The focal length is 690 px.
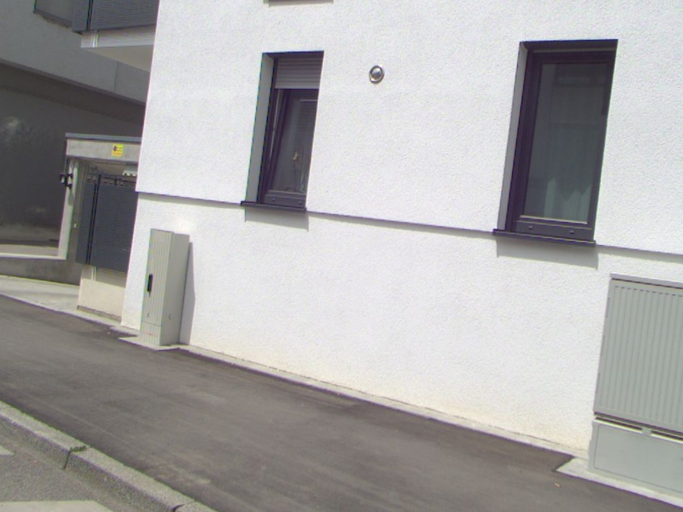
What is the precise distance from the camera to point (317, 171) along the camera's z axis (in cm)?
693

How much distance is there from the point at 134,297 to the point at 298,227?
2526mm

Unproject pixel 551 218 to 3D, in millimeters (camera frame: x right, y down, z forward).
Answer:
(1825, -312, 5902)

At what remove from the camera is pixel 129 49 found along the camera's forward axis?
29.9 feet

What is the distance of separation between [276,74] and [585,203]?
356 centimetres

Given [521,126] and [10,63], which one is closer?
[521,126]

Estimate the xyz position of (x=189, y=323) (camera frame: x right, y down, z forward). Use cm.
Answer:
(-170, 73, 788)

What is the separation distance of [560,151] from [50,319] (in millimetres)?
6273

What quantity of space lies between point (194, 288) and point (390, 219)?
2.64 m

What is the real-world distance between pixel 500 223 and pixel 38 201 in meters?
13.8

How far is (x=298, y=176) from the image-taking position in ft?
24.9

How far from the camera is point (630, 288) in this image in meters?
4.75

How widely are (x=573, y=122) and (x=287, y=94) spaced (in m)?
3.18

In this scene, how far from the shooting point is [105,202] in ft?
29.3

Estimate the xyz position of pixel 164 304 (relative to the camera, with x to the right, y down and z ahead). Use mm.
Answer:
(-1922, 507, 7665)

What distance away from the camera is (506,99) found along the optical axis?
18.9 ft

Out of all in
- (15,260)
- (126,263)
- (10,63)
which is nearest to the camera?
(126,263)

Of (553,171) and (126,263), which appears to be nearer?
(553,171)

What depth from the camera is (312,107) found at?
762cm

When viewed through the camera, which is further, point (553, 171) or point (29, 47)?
point (29, 47)

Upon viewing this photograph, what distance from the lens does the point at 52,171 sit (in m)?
16.8

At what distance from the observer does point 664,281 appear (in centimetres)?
494

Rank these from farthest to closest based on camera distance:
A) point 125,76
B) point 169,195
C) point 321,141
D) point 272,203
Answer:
point 125,76 > point 169,195 > point 272,203 > point 321,141
